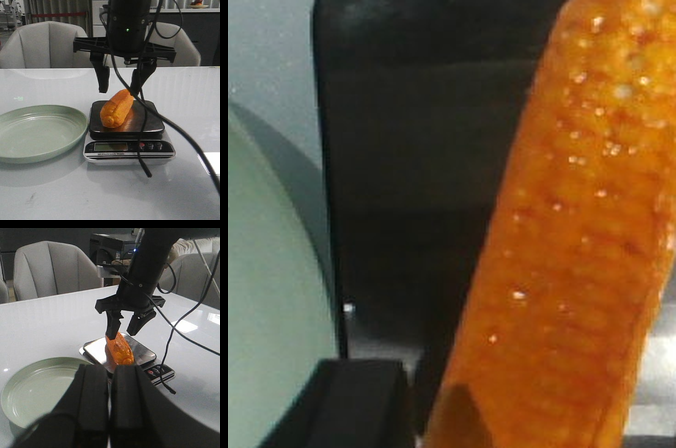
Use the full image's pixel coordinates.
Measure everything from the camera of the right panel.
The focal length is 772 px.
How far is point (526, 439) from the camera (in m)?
0.14
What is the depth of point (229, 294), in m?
0.22
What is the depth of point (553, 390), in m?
0.14
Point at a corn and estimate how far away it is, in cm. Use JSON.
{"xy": [595, 252], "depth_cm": 13.7}
